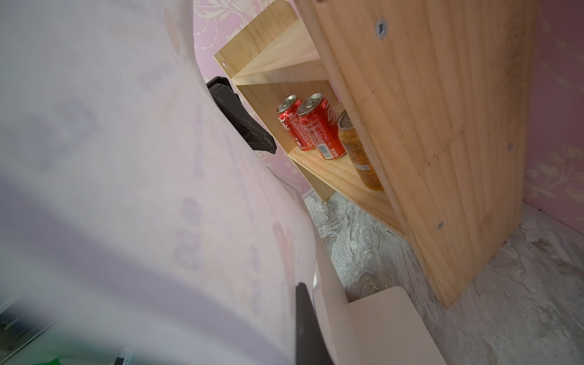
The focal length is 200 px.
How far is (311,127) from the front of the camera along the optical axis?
1.227 feet

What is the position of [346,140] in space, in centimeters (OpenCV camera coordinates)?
(7.0, -4.6, 26.4)

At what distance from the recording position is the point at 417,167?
0.187 metres

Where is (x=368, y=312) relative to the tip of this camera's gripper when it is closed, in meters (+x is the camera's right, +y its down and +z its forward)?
(0.153, 0.200, 0.317)

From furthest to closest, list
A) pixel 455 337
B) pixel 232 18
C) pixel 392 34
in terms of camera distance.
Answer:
pixel 232 18 > pixel 455 337 > pixel 392 34

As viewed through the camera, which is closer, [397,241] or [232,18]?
[397,241]

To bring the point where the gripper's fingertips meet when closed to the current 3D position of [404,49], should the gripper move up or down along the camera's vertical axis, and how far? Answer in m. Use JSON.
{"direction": "up", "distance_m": 0.133}

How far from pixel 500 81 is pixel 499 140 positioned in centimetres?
6.9

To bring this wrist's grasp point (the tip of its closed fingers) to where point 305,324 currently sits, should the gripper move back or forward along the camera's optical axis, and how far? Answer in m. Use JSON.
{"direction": "back", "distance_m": 0.026}

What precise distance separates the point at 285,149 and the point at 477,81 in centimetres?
41.4

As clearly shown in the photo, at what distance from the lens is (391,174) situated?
17.5cm

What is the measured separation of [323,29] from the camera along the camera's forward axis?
11.3 cm

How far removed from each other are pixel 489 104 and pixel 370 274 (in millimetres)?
371

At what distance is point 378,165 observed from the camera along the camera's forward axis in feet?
0.565

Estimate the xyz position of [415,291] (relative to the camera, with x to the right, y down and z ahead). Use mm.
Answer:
(235, 201, 392)

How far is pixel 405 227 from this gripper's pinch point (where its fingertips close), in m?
0.180

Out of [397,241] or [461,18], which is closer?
[461,18]

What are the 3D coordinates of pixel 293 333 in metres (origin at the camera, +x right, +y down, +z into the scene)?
(0.000, 0.051, 0.072)

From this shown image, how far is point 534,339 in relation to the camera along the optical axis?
282mm

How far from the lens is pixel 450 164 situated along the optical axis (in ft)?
0.682

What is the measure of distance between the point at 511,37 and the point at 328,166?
0.952 feet

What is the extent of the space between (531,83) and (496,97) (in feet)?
0.215

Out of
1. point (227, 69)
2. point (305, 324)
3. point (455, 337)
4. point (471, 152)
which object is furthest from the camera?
point (227, 69)

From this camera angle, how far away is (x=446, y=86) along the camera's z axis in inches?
6.61

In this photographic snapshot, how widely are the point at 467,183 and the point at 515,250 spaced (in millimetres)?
237

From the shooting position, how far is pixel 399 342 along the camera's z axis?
0.358 meters

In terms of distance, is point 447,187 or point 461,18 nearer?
point 461,18
